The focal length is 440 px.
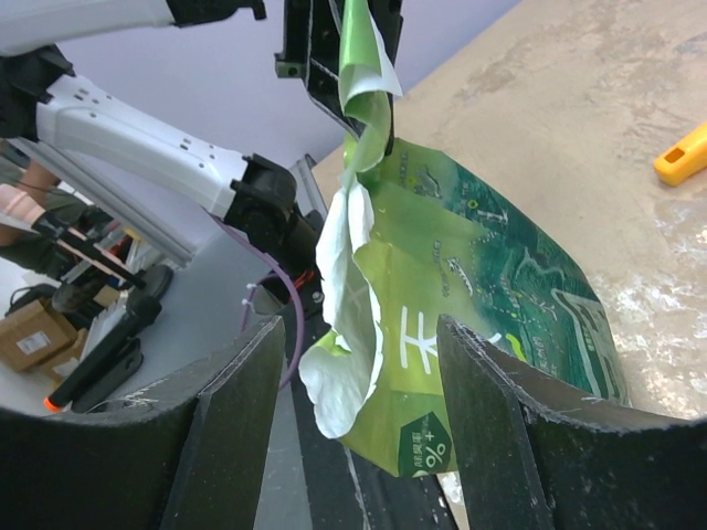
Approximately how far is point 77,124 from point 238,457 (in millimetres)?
442

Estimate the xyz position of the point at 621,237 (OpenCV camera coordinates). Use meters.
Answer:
(0.212, -0.028, 0.353)

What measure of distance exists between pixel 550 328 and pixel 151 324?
701 millimetres

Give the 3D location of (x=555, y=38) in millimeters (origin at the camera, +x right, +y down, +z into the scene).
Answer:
(259, -314, 578)

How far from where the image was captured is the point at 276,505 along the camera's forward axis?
1.251ft

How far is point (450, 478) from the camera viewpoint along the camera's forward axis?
31.8 centimetres

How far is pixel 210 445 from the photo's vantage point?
7.9 centimetres

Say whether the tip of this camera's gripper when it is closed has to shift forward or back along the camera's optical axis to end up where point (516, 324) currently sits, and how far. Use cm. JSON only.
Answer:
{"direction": "forward", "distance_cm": 6.4}

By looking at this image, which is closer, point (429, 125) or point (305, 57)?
point (305, 57)

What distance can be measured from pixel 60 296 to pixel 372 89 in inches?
72.69

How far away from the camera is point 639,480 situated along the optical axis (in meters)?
0.05

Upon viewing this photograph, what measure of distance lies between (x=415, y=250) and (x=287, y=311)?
359mm

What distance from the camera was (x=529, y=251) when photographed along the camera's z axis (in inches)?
9.82

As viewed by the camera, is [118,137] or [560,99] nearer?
[118,137]

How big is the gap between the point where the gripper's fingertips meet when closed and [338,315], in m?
0.02

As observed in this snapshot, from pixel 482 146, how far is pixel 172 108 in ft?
1.61

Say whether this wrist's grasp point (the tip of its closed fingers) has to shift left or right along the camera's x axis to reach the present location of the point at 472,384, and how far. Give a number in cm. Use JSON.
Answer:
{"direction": "right", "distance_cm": 2.7}

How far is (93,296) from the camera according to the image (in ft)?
5.33

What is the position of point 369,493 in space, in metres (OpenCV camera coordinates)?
(0.006, 0.175, 0.341)

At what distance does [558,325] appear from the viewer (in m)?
0.23

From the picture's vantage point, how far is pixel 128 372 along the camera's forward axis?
2.232 feet

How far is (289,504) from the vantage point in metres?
0.38

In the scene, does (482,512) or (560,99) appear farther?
(560,99)

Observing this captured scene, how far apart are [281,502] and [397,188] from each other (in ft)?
1.00

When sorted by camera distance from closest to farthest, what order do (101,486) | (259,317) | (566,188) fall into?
1. (101,486)
2. (566,188)
3. (259,317)

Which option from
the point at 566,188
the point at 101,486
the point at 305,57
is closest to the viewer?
the point at 101,486

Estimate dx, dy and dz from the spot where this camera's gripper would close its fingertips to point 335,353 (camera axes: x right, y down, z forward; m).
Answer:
(-0.009, 0.013, 0.016)
